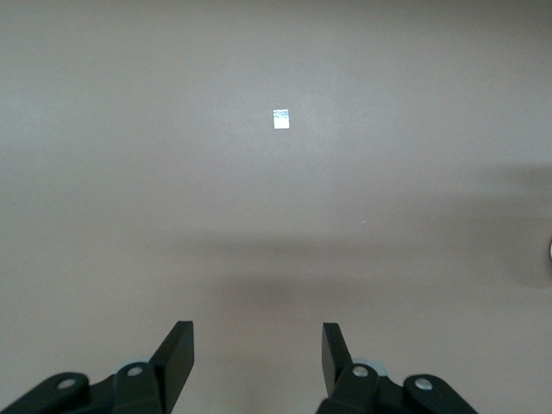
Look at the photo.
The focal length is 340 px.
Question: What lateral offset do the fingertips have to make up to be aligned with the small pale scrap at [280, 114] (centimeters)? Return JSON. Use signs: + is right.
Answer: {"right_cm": 1.3}

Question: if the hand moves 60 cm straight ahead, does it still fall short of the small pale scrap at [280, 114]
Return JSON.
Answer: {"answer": false}

